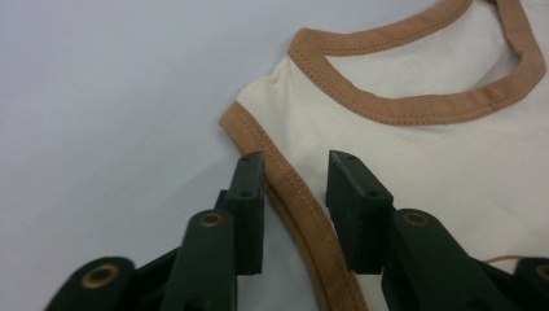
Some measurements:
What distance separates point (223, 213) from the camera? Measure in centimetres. 6.8 cm
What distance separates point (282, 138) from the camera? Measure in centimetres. 10.3 cm
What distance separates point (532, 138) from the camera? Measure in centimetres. 11.2 cm
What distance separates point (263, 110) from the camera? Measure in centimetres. 10.4 cm
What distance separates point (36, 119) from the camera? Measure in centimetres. 12.5 cm
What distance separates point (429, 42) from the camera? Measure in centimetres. 13.1 cm
